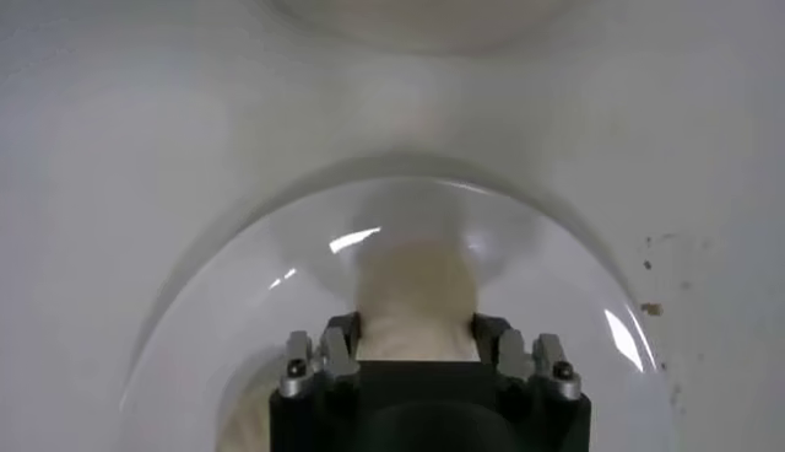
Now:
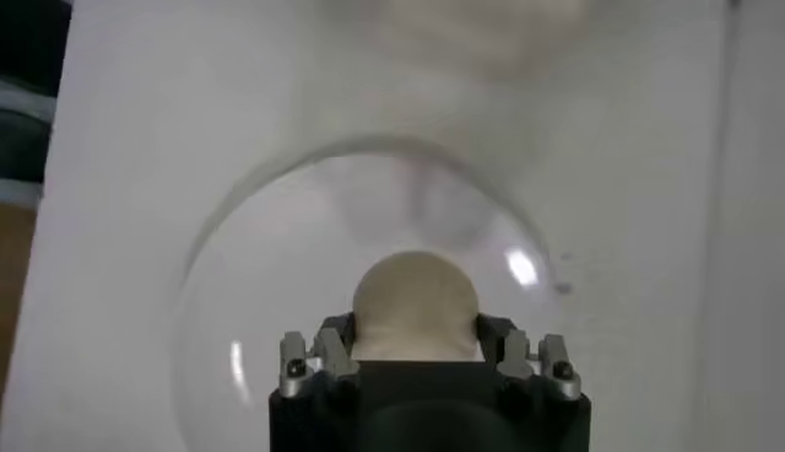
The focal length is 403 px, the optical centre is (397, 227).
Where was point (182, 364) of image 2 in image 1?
out of view
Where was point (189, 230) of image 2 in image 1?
[154, 319]
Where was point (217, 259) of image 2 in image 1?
[200, 352]
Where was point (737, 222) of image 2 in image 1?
out of view
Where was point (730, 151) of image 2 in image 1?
out of view
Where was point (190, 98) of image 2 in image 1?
[111, 138]
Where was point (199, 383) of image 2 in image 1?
out of view
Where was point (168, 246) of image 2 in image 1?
[130, 349]
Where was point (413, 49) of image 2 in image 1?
out of view
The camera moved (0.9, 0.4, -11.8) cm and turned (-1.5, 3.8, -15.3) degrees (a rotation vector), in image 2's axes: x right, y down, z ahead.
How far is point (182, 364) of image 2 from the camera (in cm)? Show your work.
Match in image 1: out of view, so can't triangulate
Estimated depth ≈ 34.6 cm
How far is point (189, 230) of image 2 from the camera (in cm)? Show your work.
Match in image 1: (154, 319)
Lens distortion: small
Corrected for the turn = (154, 319) rotated by (1.5, -3.8, 15.3) degrees = (102, 238)
Parallax in x = 102 - 189 = -87 px
Pixels from centre = 102 - 397 = -295 px
Depth = (focal length · move right - pixels from centre · move ahead) / parallax = (403 · 0.9 - (-295) · (-11.8)) / (-87) = (362.7 - 3481) / (-87) = -3118.3 / (-87) = 35.8 cm
